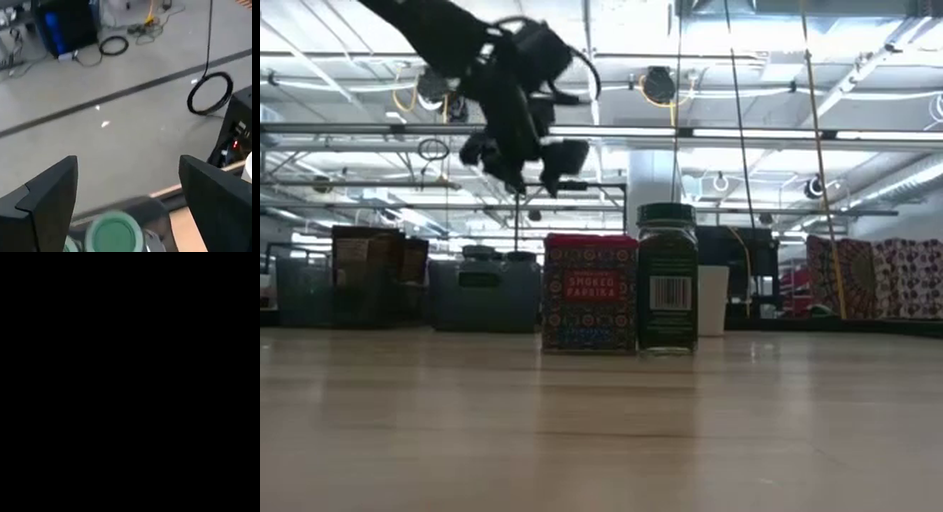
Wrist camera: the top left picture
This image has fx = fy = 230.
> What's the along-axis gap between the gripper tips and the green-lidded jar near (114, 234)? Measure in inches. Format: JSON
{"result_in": 1.5}
